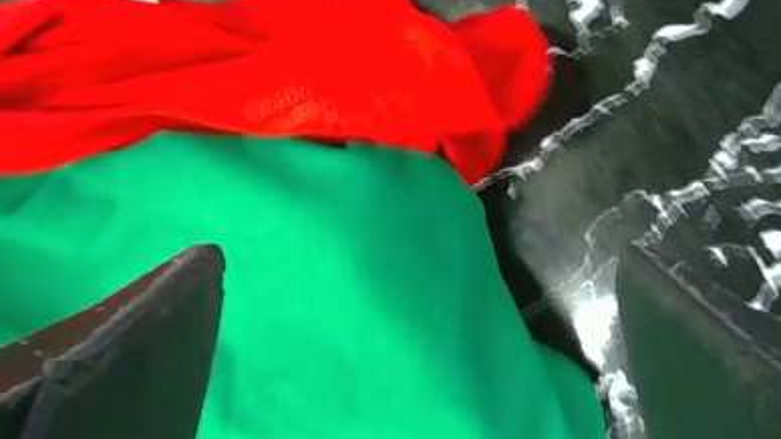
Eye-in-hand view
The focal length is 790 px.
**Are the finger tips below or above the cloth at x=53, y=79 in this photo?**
below

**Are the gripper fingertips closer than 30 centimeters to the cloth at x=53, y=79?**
yes

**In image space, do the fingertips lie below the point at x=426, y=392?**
no

